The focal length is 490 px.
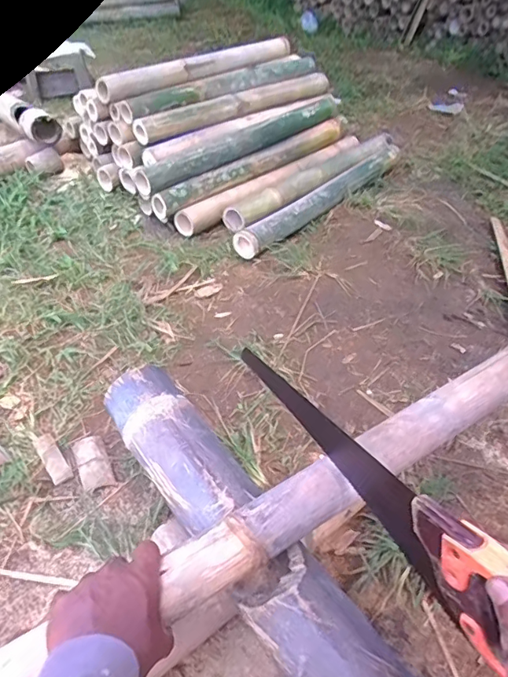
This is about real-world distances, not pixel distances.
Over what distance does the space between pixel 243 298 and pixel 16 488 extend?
0.58m

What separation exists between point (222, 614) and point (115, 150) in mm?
1211

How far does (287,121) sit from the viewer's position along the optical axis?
56.12 inches

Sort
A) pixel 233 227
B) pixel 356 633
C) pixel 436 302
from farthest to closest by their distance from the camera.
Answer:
pixel 233 227 → pixel 436 302 → pixel 356 633

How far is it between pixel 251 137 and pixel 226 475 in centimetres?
103.1

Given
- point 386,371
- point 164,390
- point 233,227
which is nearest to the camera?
point 164,390

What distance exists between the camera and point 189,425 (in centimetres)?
61.8

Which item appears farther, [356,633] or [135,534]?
[135,534]

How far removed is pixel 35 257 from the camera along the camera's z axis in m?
1.21

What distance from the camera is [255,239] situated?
1126mm

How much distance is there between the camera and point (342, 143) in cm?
163.0

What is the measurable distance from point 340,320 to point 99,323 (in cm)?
50.1

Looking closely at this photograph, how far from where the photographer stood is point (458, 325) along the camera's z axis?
1012mm

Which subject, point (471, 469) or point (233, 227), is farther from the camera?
point (233, 227)

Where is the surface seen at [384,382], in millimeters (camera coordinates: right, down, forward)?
(242, 81, 920)

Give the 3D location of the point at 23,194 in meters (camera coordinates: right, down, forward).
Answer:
(-0.685, -0.430, 1.474)

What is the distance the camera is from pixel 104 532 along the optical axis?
2.209 ft

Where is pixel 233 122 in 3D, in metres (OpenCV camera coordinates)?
(-0.062, -0.643, 1.467)

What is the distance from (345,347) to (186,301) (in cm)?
36.9

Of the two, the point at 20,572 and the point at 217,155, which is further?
the point at 217,155

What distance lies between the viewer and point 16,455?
0.79 m

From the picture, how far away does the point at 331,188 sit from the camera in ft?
4.42

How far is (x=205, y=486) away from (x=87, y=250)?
34.20 inches
